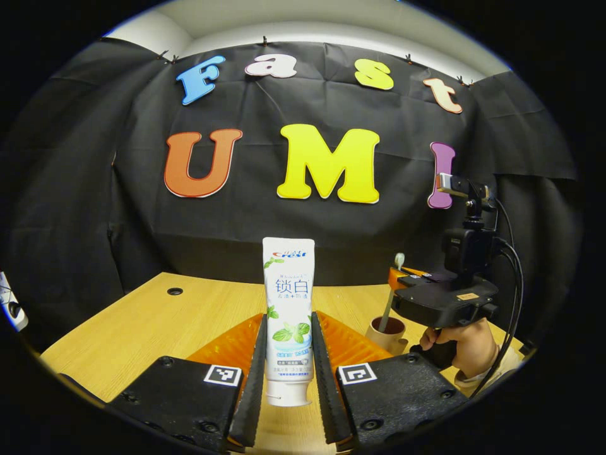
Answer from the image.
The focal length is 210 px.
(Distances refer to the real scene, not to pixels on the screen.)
Query: Let me check the distance from the spot at pixel 432,204 to the spot at pixel 191,264.
Result: That's roughly 0.93 m.
Query: The spot at pixel 275,271 or the spot at pixel 124,260, farther from camera?
Result: The spot at pixel 124,260, it's more distant.
Query: Looking at this photo, what's the depth of the spot at pixel 432,204?
Result: 0.66 m.
Query: Determine whether the spot at pixel 277,113 or the spot at pixel 245,351 is closer to the camera.
Result: The spot at pixel 245,351, it seems.
Query: How far back from the lens is the spot at pixel 191,264?
Result: That's 0.63 m.
Query: the spot at pixel 345,291 further than 2 m from cam
Result: nope
Query: distance the spot at pixel 345,291 and the spot at pixel 275,271
Result: It's about 0.57 m.
Query: Determine the distance from the spot at pixel 277,113 to the spot at pixel 124,260.
Result: 0.84 m or so.
